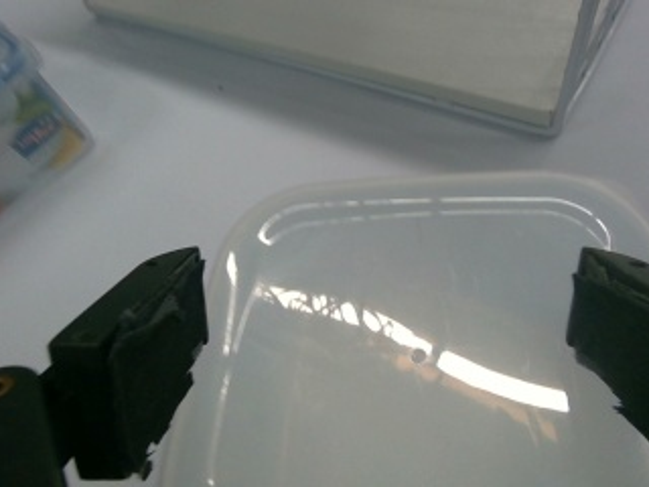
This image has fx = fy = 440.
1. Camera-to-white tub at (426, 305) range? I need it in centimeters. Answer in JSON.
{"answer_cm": 17.8}
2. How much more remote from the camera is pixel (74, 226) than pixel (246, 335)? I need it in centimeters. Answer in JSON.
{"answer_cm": 7.1}
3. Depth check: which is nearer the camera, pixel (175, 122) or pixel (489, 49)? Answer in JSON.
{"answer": "pixel (489, 49)"}
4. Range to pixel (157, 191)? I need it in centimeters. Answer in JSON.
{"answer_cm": 26.0}
